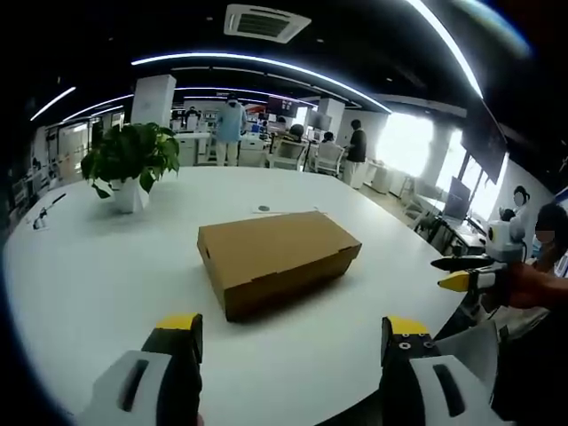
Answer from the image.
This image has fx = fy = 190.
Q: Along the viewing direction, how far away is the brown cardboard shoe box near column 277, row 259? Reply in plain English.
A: The brown cardboard shoe box near column 277, row 259 has a depth from the camera of 11 in.
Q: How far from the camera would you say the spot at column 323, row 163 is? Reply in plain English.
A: The depth of the spot at column 323, row 163 is 127 in.
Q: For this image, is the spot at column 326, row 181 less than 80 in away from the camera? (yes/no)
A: yes
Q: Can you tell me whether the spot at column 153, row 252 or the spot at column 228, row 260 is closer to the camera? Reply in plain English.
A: Of the spot at column 153, row 252 and the spot at column 228, row 260, the lower depth value goes to the spot at column 228, row 260.
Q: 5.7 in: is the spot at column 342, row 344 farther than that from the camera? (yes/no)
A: yes
